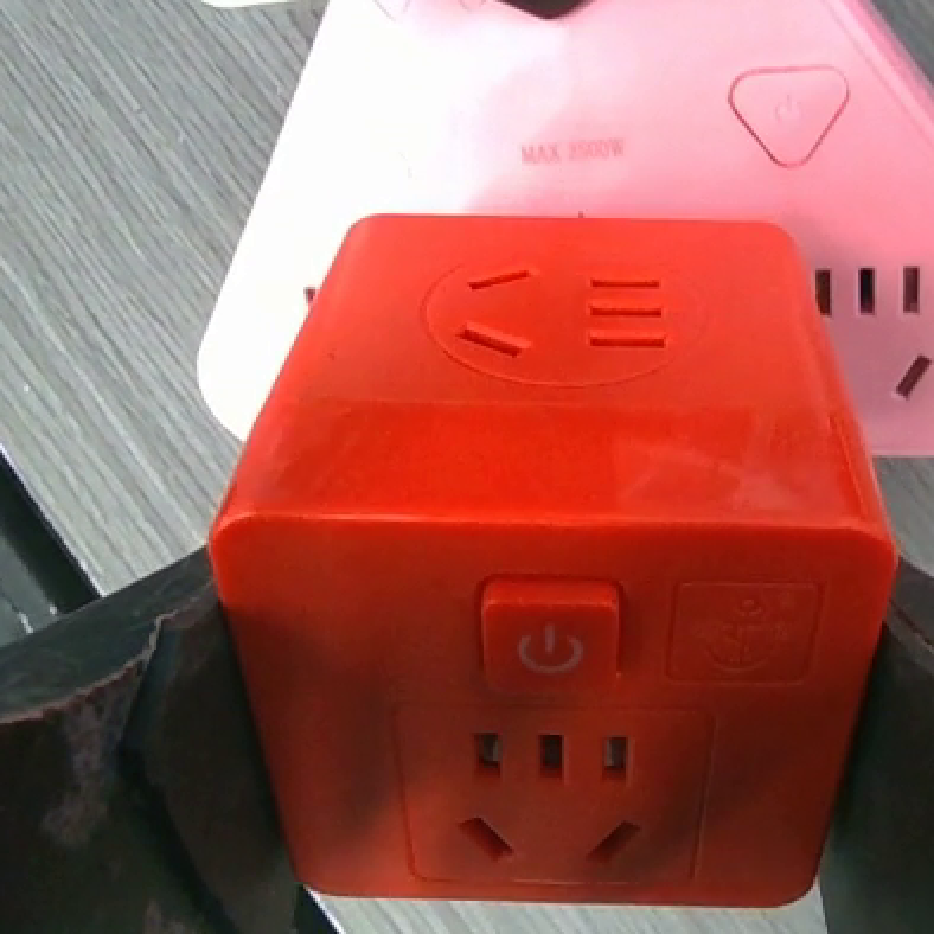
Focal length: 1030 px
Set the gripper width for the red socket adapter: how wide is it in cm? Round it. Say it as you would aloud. six centimetres
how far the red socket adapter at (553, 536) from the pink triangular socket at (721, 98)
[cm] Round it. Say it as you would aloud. eight centimetres
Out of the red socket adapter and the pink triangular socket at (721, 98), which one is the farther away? the pink triangular socket
